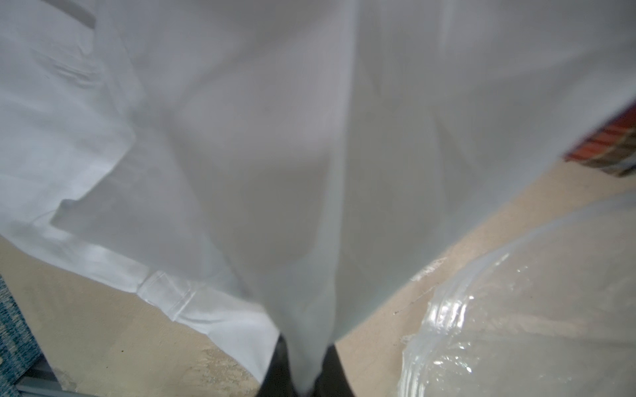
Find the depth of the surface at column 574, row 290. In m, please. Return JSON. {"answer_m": 0.161}
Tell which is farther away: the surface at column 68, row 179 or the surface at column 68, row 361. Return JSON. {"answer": "surface at column 68, row 361"}
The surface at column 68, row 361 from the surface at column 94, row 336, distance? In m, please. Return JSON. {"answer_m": 0.066}
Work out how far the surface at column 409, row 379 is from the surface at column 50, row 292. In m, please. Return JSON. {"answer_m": 0.342}
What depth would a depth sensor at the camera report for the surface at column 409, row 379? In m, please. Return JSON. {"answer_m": 0.210}
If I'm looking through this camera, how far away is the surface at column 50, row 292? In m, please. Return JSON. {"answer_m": 0.202}
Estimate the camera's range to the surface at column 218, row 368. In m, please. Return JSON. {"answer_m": 0.229}
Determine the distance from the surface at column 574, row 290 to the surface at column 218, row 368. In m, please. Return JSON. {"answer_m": 0.313}
